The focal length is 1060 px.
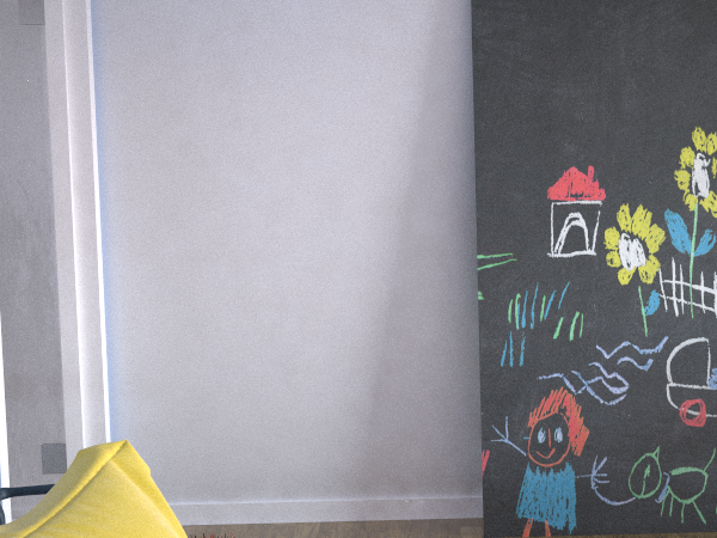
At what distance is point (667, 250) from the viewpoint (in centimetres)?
351

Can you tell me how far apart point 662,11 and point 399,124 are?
3.16ft

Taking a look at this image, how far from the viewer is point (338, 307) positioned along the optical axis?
3.69 meters

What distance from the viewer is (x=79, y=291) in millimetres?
3617

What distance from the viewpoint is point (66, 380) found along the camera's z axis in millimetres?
3611

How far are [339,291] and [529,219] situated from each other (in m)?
0.70

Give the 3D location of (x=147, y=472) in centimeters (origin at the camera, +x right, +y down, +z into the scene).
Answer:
(-32, 31, 164)

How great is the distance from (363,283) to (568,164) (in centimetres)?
81

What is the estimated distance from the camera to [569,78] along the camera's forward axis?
354 centimetres

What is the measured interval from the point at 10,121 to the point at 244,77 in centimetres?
78

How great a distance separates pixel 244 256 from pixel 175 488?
86 centimetres

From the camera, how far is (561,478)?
3504mm

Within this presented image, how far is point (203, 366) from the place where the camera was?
3.72 metres

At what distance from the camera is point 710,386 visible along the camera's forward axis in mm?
3498

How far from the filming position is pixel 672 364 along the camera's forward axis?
11.5 ft

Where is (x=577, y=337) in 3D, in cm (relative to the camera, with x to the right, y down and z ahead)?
(73, 23, 351)

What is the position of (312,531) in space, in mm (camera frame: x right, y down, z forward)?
(-157, 903, 3638)

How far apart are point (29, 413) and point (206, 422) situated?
59 centimetres
